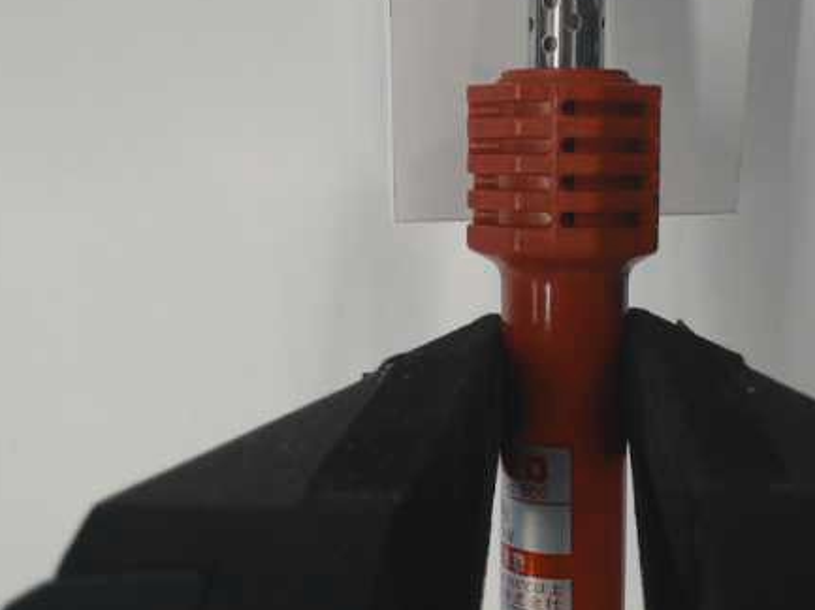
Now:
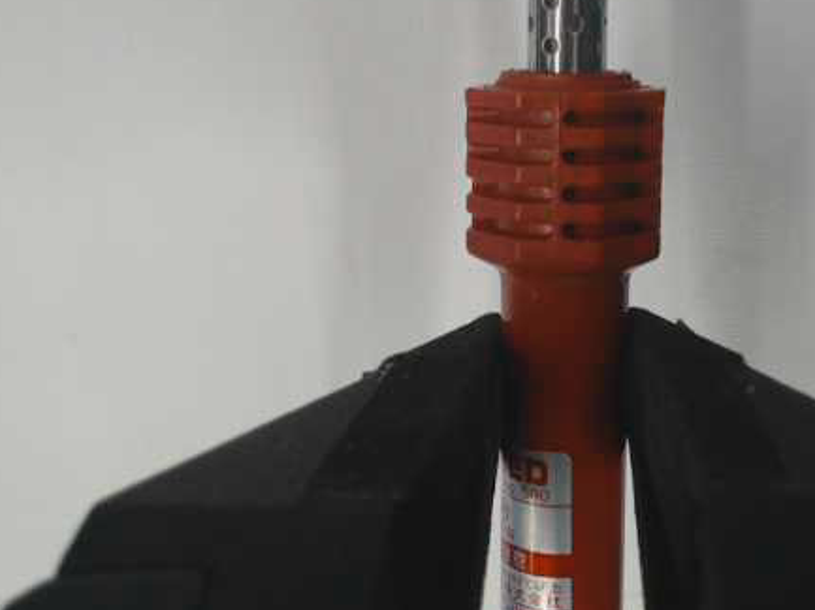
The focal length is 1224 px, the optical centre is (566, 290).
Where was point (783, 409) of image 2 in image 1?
on the gripper
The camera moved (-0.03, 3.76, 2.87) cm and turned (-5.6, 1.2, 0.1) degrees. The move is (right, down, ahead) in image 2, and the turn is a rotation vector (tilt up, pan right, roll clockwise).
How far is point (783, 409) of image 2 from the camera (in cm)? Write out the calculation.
Same point in image 1: it moves with the camera, so can't triangulate
Estimated depth ≈ 11.1 cm
